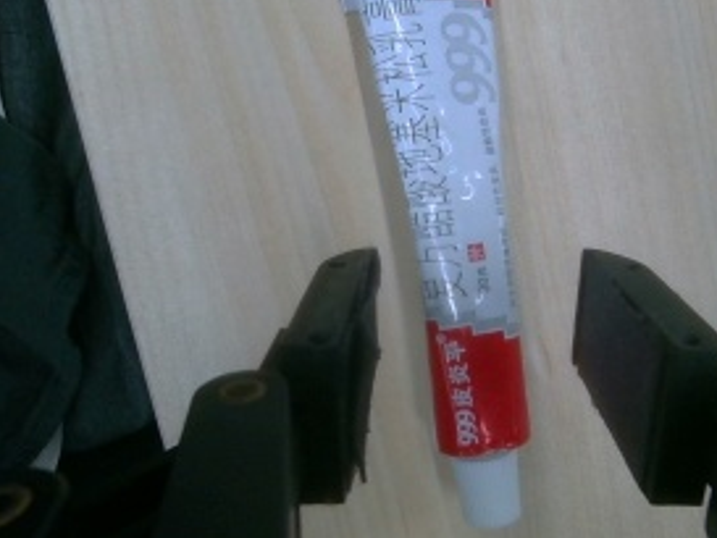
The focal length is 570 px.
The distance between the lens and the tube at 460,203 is 11.4 centimetres.
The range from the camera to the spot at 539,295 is 13.2 centimetres.
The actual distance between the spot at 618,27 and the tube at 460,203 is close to 5.8 centimetres.
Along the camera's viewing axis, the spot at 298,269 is 13.6 centimetres out.
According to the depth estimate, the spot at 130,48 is 13.3 centimetres from the camera.
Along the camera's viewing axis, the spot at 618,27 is 12.3 centimetres out.
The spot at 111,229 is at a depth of 13.7 centimetres.
